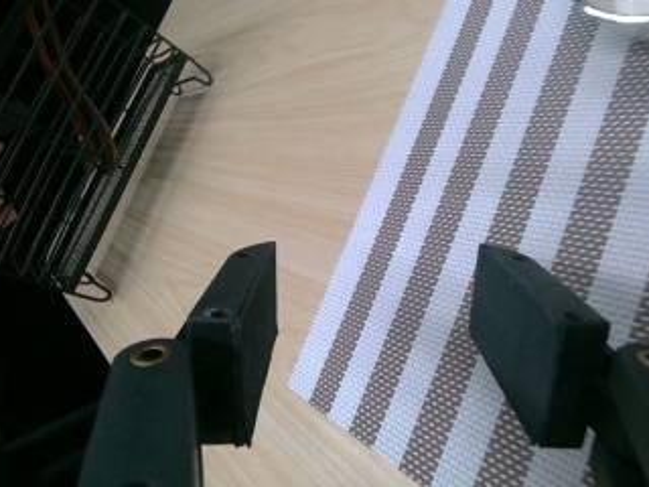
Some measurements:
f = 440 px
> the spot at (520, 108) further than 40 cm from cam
No
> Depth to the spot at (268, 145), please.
About 26.3 cm
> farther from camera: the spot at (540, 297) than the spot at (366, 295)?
No
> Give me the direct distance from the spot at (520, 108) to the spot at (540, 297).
About 9.8 cm
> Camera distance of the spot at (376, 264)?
About 16.9 cm
